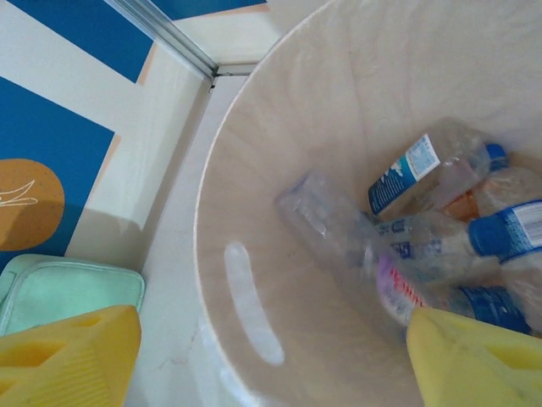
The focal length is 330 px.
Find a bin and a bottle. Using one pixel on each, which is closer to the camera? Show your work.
Bin: at (349, 88), depth ≈ 26.8 cm
Bottle: at (446, 161), depth ≈ 29.6 cm
Comparison: 26.8 < 29.6
Answer: bin
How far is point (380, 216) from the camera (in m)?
0.356
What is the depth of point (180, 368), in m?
0.569
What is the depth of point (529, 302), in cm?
26.8
